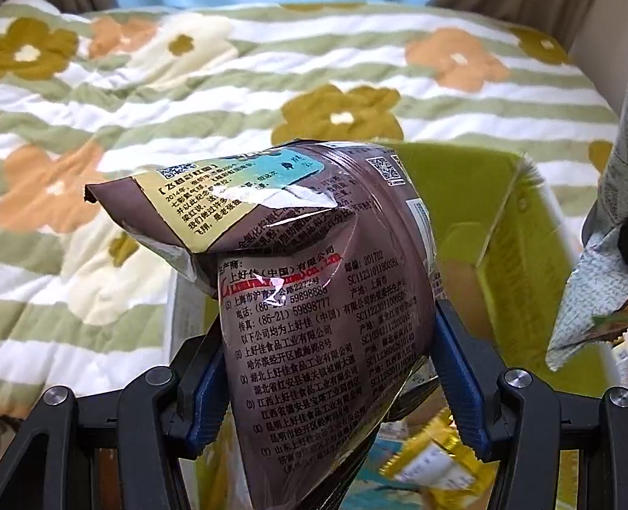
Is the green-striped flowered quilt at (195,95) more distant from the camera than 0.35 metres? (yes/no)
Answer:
Yes
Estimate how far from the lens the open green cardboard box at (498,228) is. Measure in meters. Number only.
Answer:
0.294
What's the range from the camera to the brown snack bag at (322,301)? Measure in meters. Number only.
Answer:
0.081
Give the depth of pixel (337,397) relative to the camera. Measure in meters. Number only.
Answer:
0.082
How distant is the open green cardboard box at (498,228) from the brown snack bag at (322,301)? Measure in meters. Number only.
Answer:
0.266
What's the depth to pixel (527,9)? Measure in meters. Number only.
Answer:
0.997
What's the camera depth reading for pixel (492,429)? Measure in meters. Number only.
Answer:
0.066
